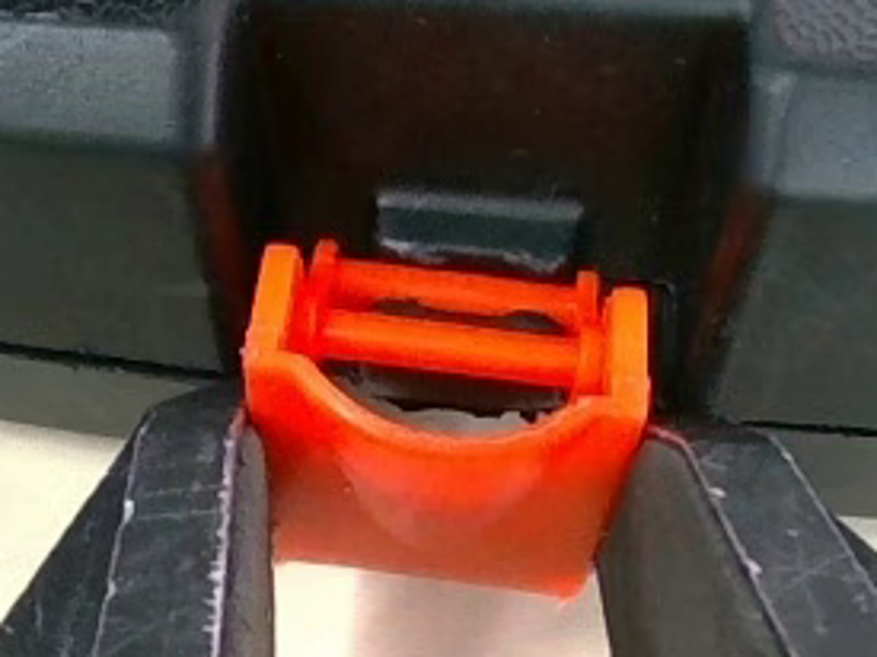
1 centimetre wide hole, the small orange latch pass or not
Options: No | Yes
No

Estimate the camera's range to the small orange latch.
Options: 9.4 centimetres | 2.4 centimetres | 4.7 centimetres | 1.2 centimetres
9.4 centimetres

